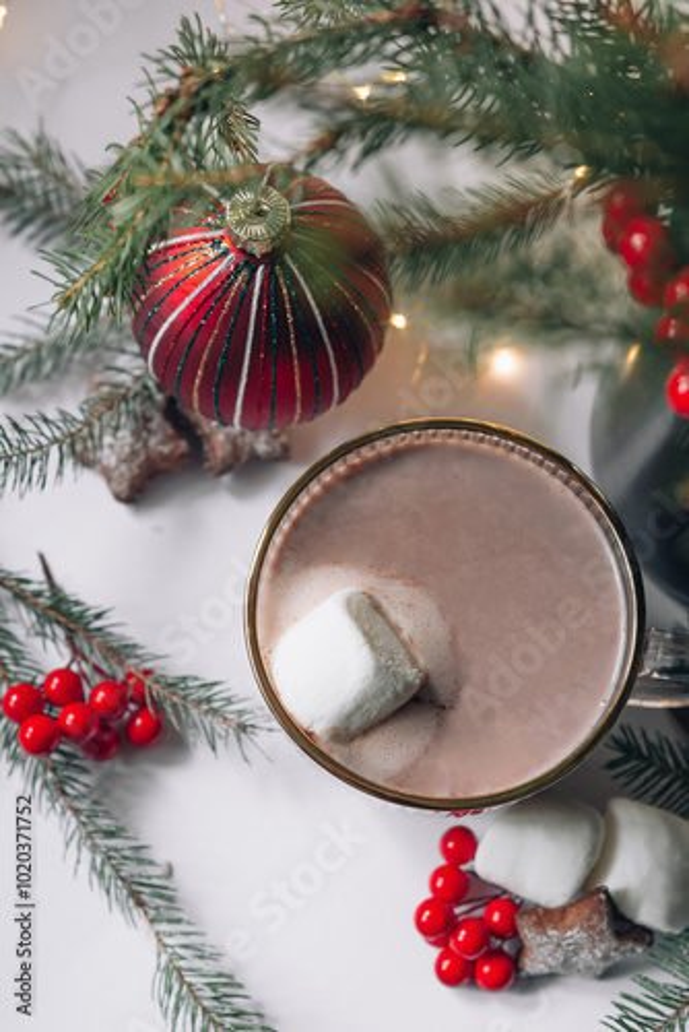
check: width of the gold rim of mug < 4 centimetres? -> no
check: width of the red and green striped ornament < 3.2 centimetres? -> no
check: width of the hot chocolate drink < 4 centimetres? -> no
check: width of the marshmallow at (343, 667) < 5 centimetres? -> yes
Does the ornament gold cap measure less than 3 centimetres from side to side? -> yes
